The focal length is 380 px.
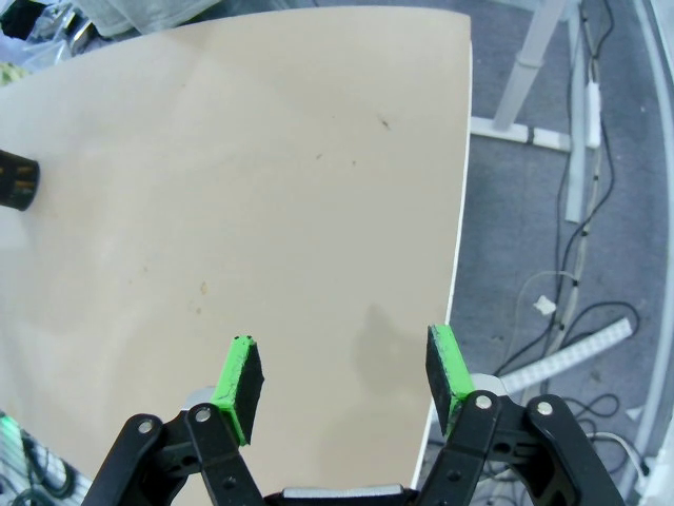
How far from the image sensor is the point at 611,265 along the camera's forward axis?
41.26 inches

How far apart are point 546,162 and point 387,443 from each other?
1.163 metres

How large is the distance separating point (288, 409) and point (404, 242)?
0.180 m

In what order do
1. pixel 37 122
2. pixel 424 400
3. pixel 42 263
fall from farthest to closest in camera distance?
pixel 37 122 → pixel 42 263 → pixel 424 400

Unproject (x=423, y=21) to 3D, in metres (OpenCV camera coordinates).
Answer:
(0.087, -0.240, 0.325)

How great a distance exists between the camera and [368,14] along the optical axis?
339mm

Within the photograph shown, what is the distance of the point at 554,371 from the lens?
1.058 metres

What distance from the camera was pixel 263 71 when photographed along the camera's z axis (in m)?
0.357

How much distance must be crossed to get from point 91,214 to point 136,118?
12.8cm

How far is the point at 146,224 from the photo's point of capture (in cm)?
37.2

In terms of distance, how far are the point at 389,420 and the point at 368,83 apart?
0.304 metres

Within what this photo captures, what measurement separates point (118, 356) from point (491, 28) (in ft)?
5.079

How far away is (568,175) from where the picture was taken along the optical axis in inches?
43.61

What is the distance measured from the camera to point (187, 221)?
360 millimetres

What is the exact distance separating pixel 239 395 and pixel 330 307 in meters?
0.217

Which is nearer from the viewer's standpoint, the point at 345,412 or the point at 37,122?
the point at 345,412

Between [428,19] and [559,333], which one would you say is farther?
[559,333]

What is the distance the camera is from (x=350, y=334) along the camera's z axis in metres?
0.318

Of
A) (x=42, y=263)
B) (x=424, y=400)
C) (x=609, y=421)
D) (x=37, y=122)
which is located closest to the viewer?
(x=424, y=400)

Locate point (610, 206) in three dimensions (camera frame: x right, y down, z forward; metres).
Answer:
(0.934, -0.186, 1.064)

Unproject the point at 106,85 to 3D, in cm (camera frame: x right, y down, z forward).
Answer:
(-31.2, -23.6, 41.2)

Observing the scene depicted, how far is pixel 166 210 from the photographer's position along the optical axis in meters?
0.367

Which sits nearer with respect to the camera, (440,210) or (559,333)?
(440,210)
